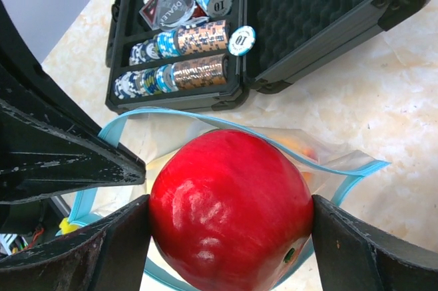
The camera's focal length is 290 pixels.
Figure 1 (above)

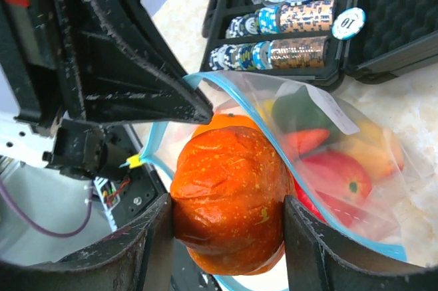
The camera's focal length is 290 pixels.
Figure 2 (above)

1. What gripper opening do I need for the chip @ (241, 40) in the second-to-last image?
0.040 m
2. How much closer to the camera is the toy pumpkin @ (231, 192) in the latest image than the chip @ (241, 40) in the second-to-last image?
0.237 m
